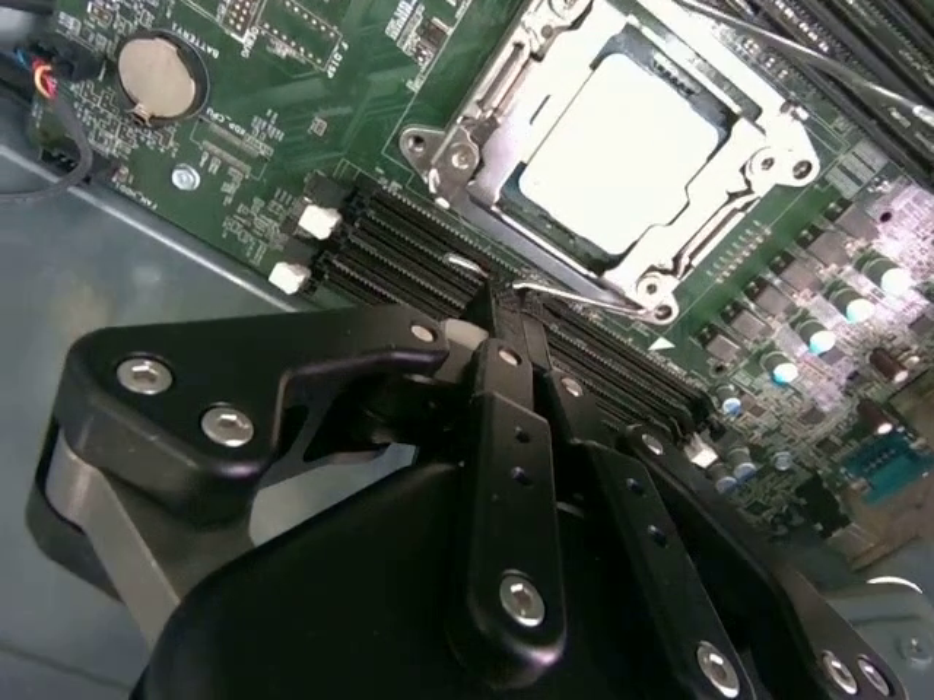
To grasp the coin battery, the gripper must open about 2.3 centimeters.
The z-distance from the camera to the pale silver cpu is 15.3 centimeters.
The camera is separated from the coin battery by 15.0 centimeters.
